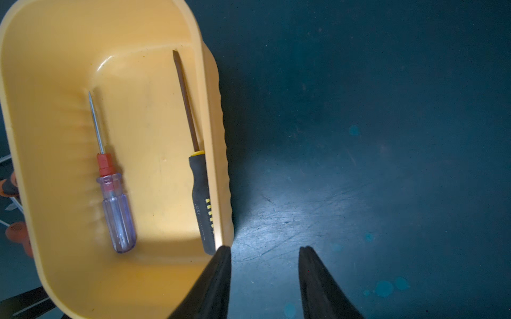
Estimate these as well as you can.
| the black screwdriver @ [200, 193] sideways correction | left by 6.0cm |
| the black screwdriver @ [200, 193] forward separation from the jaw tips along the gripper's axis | 8.0cm |
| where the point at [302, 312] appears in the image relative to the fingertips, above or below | below |
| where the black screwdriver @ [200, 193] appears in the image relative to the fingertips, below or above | above |
